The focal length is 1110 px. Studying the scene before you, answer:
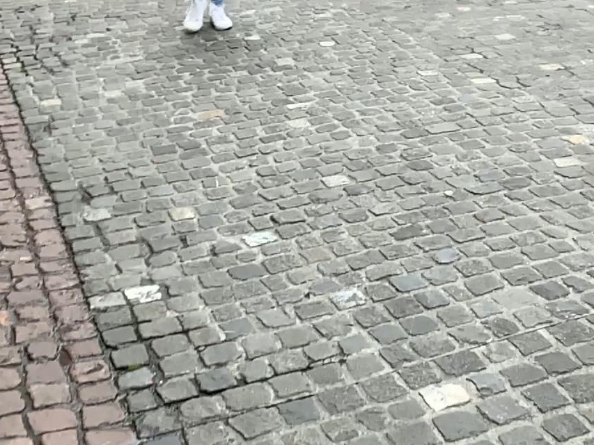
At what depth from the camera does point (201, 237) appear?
11.5 ft

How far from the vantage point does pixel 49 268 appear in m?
3.37

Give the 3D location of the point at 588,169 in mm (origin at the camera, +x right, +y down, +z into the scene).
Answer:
(1006, -183, 3817)

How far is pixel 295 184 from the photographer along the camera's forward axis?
12.6 feet

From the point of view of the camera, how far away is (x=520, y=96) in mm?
4617

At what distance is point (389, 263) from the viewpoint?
10.6ft

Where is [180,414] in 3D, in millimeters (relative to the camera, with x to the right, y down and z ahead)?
(-271, 449, 2625)

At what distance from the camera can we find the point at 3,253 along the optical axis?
3.48 meters

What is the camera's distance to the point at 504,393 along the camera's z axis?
102 inches

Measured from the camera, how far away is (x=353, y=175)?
3.88 metres

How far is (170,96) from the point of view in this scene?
484 cm

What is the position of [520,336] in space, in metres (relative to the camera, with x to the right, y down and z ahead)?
(0.56, 0.29, 2.81)
